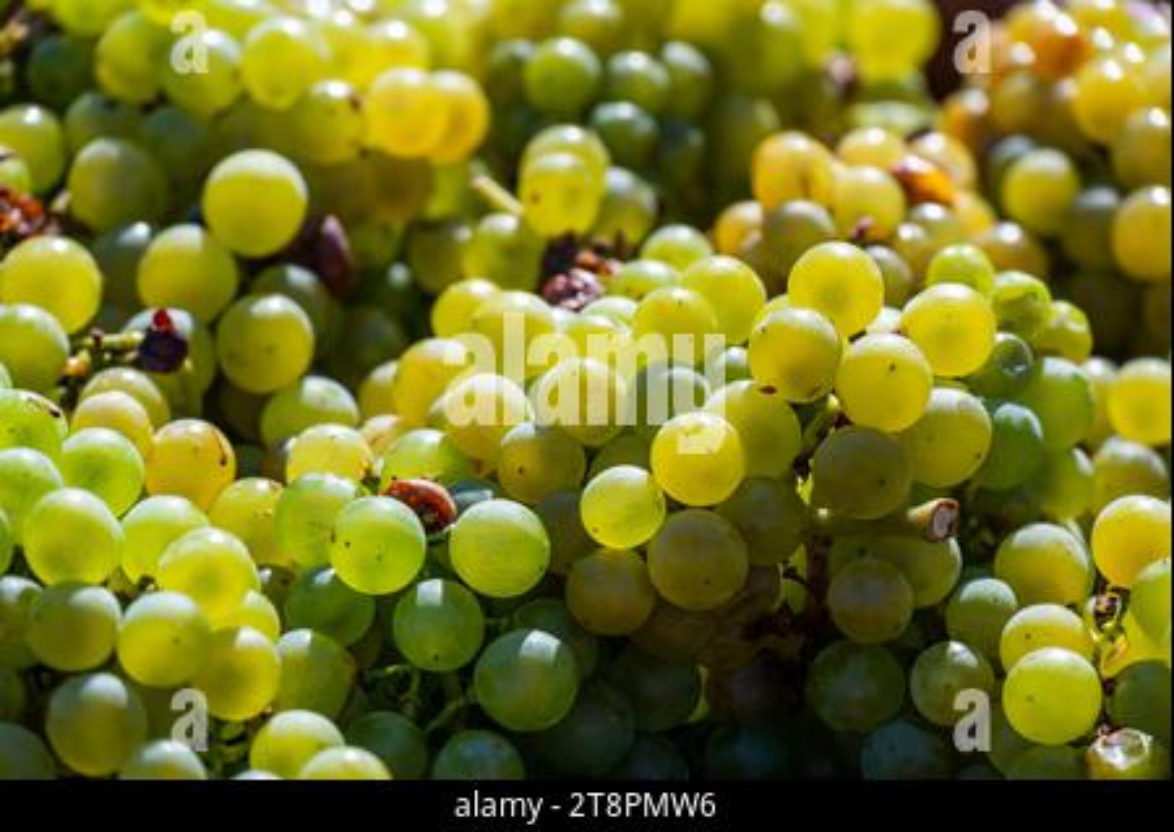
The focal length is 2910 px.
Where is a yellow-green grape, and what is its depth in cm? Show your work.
Location: (254, 202)
Edges: (249, 256), (259, 152)
Apparent size = sqrt((259 - 249)^2 + (256 - 152)^2) = 104 px
True size ≈ 1.5 cm
Distance from the camera = focal length * true size / apparent size = 2910 * 1.5 / 104 = 42.0 cm
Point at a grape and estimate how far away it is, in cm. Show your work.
Location: (697, 559)
Edges: (658, 533), (739, 588)
Apparent size = sqrt((739 - 658)^2 + (588 - 533)^2) = 98 px
True size ≈ 1.2 cm
Distance from the camera = focal length * true size / apparent size = 2910 * 1.2 / 98 = 35.6 cm
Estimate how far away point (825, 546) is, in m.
0.383
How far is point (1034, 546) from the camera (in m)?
0.387
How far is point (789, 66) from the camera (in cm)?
49.0
